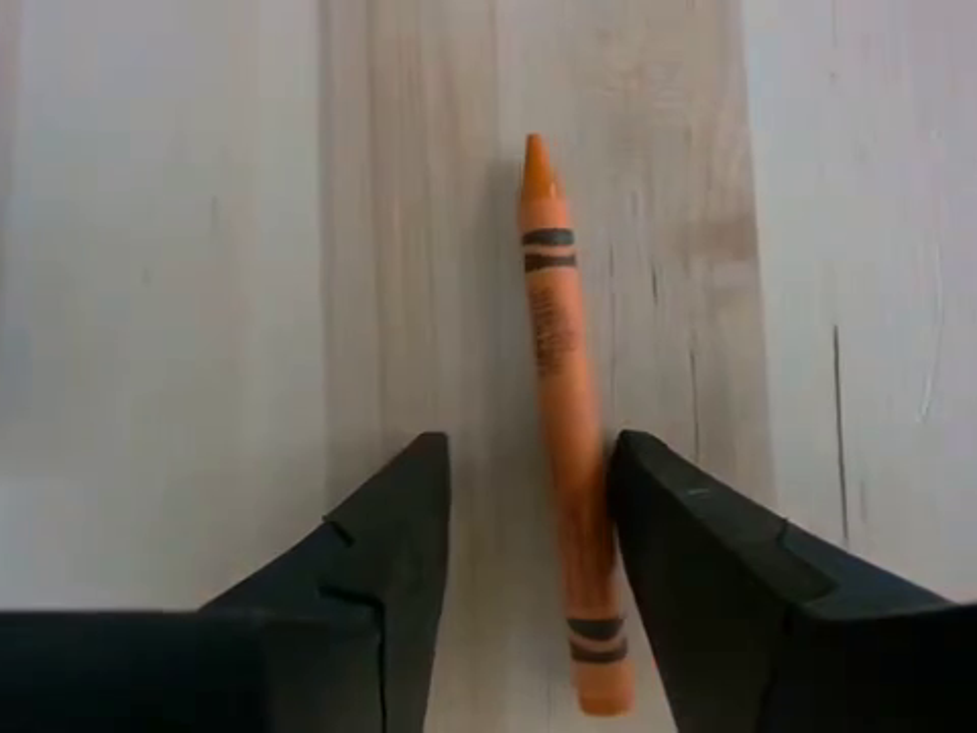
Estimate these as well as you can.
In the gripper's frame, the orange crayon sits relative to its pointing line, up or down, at 17mm up.
